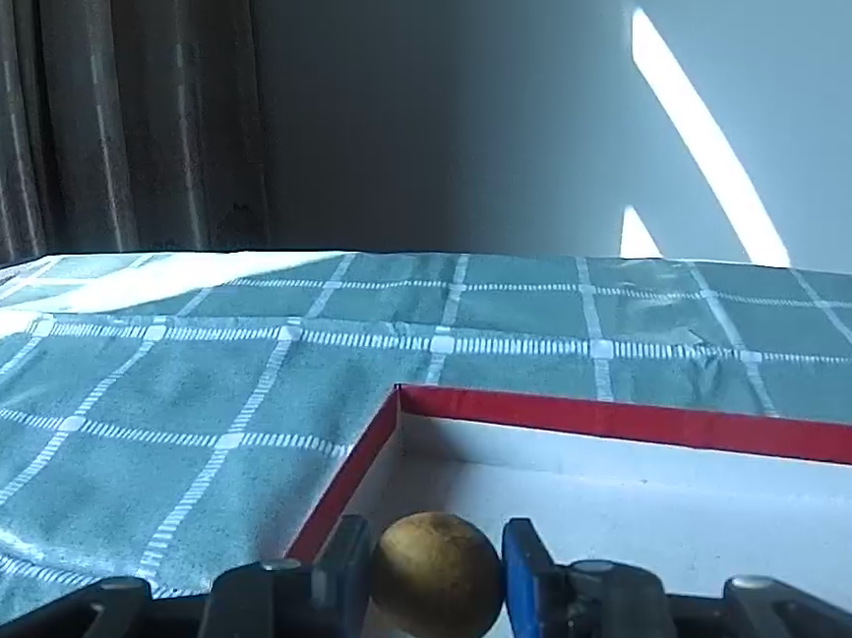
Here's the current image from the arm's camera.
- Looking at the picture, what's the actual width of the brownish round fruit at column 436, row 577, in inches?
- 1.1in wide.
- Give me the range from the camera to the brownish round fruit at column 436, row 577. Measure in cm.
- 13.0cm from the camera.
